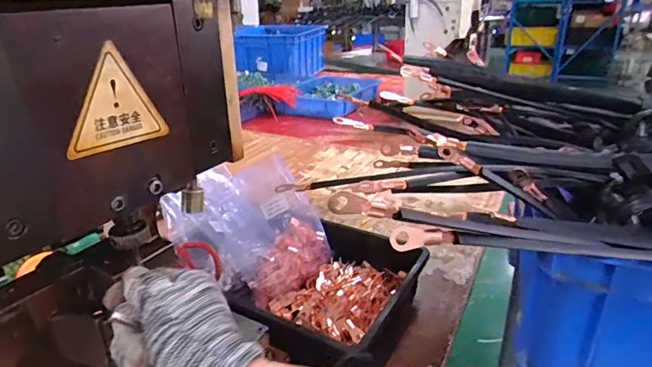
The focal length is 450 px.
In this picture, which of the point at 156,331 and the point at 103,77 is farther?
the point at 103,77

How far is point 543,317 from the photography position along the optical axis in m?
0.479

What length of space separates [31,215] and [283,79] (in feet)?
6.418

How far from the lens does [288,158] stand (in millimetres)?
1225

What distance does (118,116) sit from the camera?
0.302m

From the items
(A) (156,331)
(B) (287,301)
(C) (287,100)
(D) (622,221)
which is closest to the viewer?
(A) (156,331)

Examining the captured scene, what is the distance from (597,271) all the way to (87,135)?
1.452 feet

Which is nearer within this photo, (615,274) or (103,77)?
(103,77)

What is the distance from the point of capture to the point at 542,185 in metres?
0.511

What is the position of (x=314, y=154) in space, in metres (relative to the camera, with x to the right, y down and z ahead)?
(-0.032, -0.079, 1.229)

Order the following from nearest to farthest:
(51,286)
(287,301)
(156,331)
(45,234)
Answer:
(156,331), (45,234), (51,286), (287,301)

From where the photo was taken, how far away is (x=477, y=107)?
657mm

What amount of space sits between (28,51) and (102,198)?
102 millimetres

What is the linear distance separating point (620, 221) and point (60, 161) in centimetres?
51.1

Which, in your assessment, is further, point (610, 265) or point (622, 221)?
point (622, 221)

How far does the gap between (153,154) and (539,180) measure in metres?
0.413

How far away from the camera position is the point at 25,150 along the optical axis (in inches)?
10.02

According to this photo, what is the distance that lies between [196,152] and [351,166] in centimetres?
78.0

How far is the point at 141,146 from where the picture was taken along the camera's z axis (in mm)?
325

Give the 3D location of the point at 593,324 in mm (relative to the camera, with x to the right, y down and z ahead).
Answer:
(269, 143, 453)

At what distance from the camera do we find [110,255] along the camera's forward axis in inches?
13.27

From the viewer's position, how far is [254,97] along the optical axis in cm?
152.4

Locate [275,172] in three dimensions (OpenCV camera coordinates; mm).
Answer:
(-80, -18, 710)
